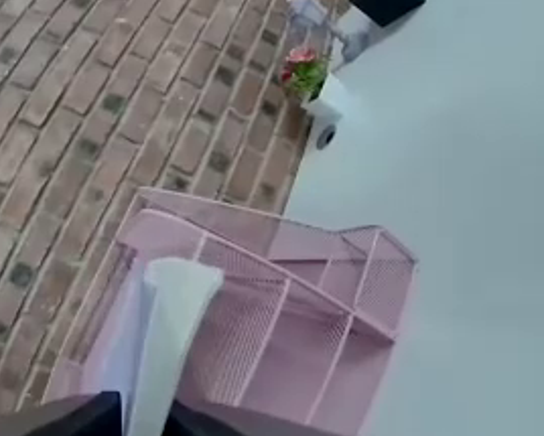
Relative to the camera, the surface at <220, 195> sits at a depth of 59.6 centimetres.
The estimated distance from the surface at <72, 104> to the surface at <270, 130> is 41.3 centimetres.
The depth of the surface at <270, 130> is 68.4 centimetres.
From the lens, the surface at <380, 65> is about 61.5 centimetres away.
